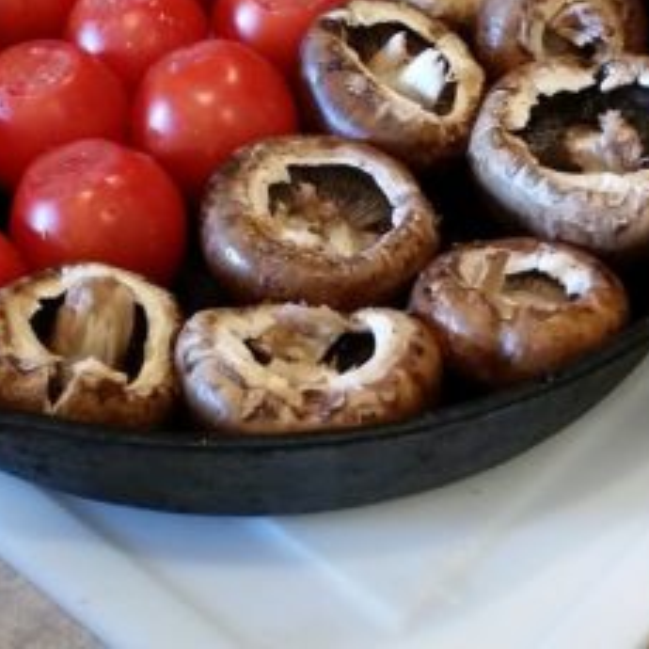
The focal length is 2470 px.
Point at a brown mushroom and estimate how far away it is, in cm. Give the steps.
Location: (306, 368)
Opposite edges: (176, 368), (438, 368)
Apparent span = 438 − 176 = 262 px
Actual span ≈ 7.2 cm
Distance from the camera = focal length × actual span ÷ apparent span = 2470 × 7.2 ÷ 262 = 67.9 cm
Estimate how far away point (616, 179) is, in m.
0.73
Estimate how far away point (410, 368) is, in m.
0.68
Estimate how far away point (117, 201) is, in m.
0.73
